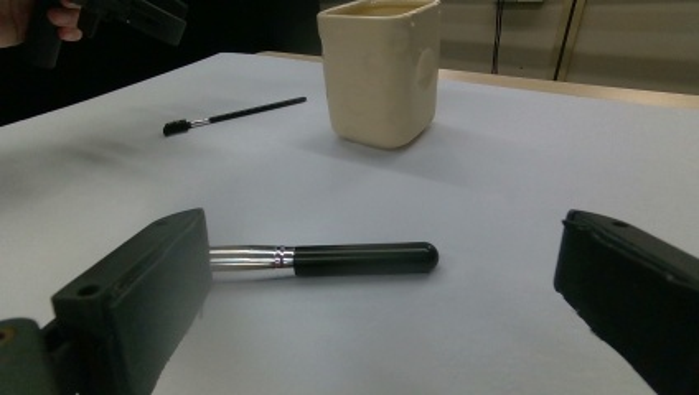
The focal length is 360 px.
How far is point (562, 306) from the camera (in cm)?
17.5
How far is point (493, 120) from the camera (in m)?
0.343
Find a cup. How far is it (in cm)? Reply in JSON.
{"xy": [379, 33], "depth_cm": 25.3}
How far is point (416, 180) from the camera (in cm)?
27.4
